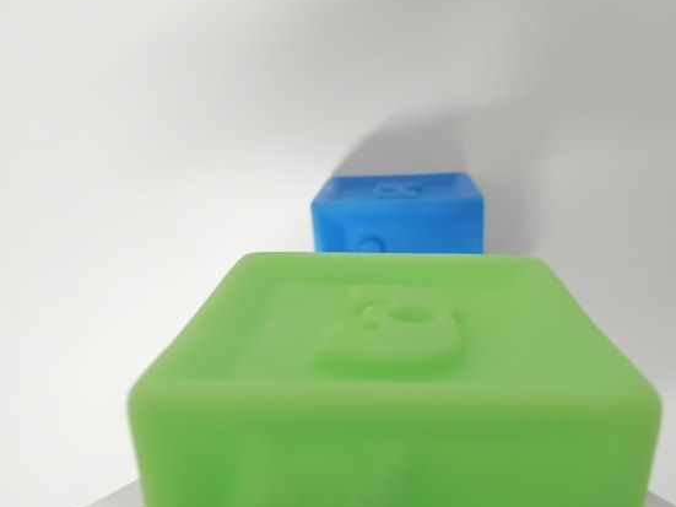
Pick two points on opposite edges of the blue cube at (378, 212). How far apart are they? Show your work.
Real size ~ 5.3 cm
Edges: (312, 212), (482, 212)
Size in pixels = 482 - 312 = 170 px
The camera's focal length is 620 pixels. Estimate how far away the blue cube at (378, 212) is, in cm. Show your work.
Depth = focal length * real size / size in pixels = 620 * 5.3 / 170 = 19.3 cm
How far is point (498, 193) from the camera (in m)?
0.24
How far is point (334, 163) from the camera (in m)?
0.24
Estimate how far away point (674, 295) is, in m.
0.25
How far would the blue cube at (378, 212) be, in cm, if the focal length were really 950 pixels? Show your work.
Depth = focal length * real size / size in pixels = 950 * 5.3 / 170 = 29.6 cm
